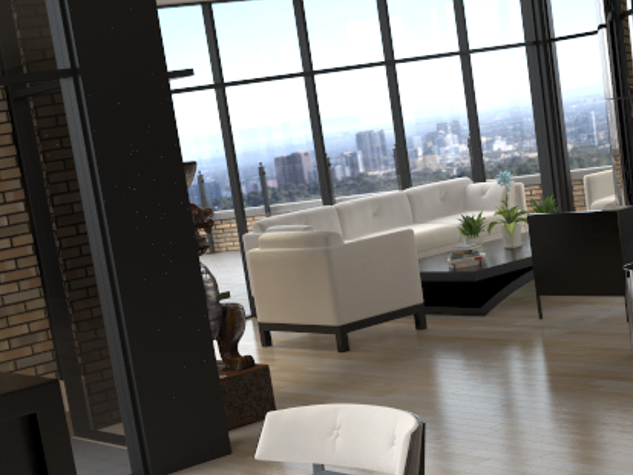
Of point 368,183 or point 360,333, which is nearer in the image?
point 360,333

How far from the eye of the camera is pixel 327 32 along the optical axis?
12631 millimetres

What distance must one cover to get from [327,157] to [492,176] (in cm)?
213

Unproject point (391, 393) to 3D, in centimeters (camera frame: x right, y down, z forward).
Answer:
(44, 91, 790)

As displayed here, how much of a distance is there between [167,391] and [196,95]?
537 centimetres

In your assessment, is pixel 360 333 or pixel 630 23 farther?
pixel 360 333

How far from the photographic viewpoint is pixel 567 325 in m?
9.23

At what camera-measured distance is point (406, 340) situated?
9.58 meters

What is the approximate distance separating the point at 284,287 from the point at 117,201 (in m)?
3.41

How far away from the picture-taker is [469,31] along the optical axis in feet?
45.0

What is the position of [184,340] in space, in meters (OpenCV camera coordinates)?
(-0.67, 0.52, 6.83)

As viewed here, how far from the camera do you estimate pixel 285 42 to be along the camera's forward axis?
486 inches

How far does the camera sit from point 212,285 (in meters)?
7.64

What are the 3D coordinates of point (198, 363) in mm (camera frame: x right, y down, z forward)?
(-603, 646, 6873)

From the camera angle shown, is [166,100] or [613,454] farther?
[166,100]

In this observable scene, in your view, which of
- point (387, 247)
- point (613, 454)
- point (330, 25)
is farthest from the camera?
point (330, 25)

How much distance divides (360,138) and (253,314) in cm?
206

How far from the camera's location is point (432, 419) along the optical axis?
7093mm

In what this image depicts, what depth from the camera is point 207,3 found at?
38.7ft

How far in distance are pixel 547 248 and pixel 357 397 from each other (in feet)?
7.34

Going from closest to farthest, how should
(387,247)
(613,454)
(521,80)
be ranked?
(613,454) < (387,247) < (521,80)

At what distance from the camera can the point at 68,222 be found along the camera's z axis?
21.5ft

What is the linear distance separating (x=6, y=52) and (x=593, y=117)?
888cm
